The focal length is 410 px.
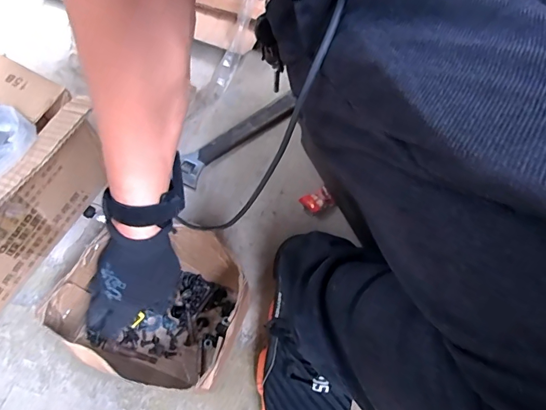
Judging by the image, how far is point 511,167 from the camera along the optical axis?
0.144m

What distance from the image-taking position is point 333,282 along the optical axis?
13.47 inches

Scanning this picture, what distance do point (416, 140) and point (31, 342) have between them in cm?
52.6

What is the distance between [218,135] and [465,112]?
51.0 centimetres

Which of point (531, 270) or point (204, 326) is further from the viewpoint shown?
point (204, 326)

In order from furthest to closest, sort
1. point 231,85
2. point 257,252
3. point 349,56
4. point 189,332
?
point 231,85
point 257,252
point 189,332
point 349,56

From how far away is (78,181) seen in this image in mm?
525

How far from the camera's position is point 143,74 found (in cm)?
29.9

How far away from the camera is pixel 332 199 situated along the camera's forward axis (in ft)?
1.926

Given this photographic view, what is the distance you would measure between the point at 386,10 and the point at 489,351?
18.9cm

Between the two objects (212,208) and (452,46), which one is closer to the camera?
(452,46)

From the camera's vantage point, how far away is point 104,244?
0.470m

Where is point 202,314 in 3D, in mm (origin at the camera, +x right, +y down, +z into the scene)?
(-90, 140, 521)

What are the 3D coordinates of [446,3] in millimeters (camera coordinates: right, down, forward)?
(90, -104, 211)

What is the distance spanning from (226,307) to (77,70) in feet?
1.527

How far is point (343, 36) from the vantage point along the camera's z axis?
250 mm

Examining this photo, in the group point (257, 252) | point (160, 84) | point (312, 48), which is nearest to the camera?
point (312, 48)

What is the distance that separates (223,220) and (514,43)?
0.453 meters

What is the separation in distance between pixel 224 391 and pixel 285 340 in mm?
119

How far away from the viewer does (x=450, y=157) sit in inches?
6.32

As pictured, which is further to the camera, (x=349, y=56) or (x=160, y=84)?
(x=160, y=84)

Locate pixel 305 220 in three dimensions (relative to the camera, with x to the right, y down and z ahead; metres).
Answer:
(0.046, 0.022, 0.584)

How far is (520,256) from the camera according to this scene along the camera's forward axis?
0.149m
